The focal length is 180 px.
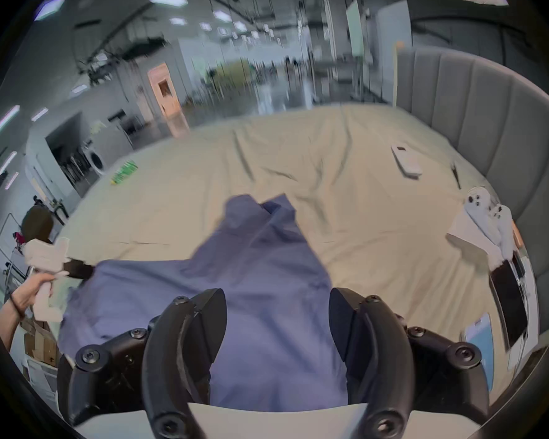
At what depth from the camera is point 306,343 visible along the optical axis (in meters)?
0.171

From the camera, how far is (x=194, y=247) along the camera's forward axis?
302mm

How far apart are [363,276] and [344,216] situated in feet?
0.366

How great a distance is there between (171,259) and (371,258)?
1.126ft

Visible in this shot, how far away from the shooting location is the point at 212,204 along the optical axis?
0.372 metres

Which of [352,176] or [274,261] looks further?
[352,176]

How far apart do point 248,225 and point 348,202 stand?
0.186 metres

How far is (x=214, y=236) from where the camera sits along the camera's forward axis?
306 mm

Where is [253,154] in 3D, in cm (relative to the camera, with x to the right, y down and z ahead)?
(-6.3, -18.9, 48.6)

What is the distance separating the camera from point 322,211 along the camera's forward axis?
11.94 inches

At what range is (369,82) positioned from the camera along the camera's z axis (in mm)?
2639

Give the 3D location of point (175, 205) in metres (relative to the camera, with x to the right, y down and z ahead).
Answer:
(-0.247, -0.033, 0.397)

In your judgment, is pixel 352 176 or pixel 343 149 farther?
pixel 343 149

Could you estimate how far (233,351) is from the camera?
0.180 meters

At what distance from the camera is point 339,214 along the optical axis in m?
0.292

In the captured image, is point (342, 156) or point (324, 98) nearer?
point (342, 156)

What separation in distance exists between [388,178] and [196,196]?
1.467 ft

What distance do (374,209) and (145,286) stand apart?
0.447m

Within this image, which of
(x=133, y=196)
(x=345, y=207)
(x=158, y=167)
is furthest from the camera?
(x=158, y=167)

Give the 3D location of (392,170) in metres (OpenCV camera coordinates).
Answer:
(0.274, -0.112, 0.339)

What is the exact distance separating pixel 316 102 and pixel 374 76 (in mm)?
1547

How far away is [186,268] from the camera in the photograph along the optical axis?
0.895ft

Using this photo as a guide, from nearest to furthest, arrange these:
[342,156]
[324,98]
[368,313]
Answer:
[368,313] < [342,156] < [324,98]
